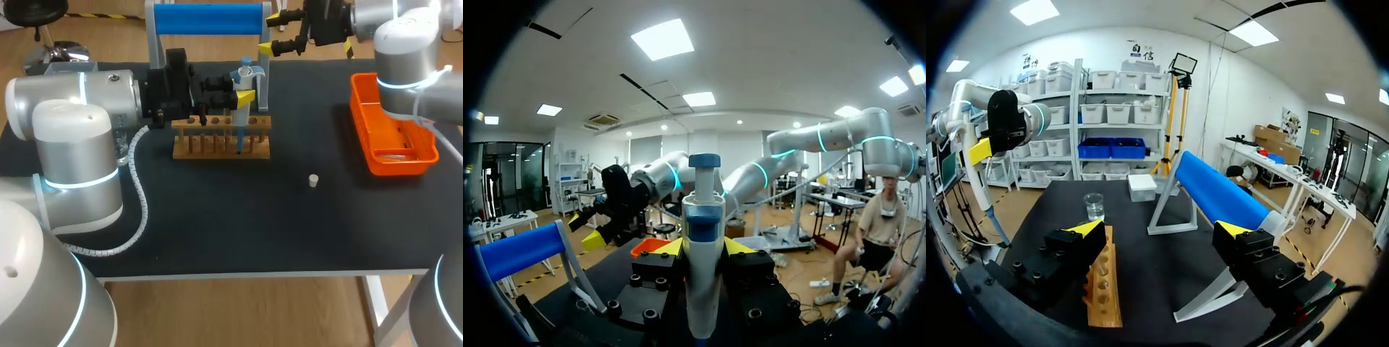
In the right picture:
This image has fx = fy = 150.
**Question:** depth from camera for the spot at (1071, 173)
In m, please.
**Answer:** Estimated at 1.878 m.

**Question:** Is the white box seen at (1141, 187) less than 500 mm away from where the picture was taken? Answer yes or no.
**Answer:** No.

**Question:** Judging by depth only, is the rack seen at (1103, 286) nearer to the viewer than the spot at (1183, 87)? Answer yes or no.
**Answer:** Yes.

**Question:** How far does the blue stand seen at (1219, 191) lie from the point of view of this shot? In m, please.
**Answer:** That's 0.218 m.

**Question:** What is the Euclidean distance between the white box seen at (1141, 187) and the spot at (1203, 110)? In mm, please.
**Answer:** It comes to 2273 mm.

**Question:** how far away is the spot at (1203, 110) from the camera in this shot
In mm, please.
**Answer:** I'd say 2428 mm.

